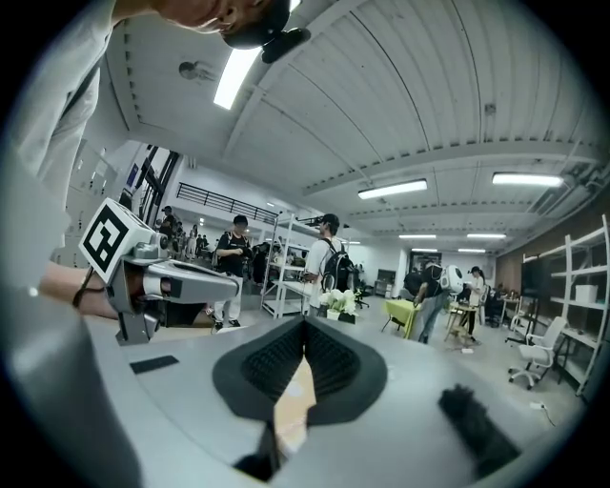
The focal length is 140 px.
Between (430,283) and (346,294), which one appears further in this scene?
(430,283)

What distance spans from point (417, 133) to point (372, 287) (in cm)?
503.3

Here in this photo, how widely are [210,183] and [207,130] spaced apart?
4.696 metres

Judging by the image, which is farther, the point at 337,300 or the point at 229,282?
the point at 337,300

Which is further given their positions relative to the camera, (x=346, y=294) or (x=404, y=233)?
(x=404, y=233)

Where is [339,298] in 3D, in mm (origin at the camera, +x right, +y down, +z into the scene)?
(137, 240, 607)

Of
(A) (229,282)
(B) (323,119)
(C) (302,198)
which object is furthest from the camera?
(C) (302,198)

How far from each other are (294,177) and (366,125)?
5.851 feet

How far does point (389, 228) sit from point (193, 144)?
19.211ft

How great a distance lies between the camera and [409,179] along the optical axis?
85.67 inches

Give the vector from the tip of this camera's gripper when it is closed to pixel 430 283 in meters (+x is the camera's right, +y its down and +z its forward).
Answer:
(1.765, 0.507, 1.563)

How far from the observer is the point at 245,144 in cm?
195.6

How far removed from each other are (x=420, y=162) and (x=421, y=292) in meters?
1.899

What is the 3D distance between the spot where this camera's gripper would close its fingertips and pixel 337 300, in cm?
56.2

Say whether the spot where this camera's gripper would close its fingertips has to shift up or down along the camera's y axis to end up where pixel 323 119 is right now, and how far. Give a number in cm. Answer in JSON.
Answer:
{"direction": "up", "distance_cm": 161.3}

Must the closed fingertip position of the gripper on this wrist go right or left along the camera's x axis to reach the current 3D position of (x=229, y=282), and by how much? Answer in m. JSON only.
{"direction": "left", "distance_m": 0.084}

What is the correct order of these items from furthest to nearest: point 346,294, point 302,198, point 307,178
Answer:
1. point 302,198
2. point 307,178
3. point 346,294

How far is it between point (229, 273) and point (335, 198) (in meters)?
2.963

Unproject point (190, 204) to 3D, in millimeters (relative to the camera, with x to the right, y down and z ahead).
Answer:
(-5088, -1738, 4980)

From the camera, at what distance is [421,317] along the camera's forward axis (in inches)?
66.02

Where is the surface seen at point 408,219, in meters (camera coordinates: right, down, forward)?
(2.979, -0.757, 3.753)

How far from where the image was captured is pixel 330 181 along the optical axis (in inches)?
108.85

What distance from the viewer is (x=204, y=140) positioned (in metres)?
1.749

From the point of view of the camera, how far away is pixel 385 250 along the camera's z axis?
5041 millimetres

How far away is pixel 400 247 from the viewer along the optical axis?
15.564ft

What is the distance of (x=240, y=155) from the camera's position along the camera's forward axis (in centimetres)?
223.7

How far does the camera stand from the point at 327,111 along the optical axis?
1.321 metres
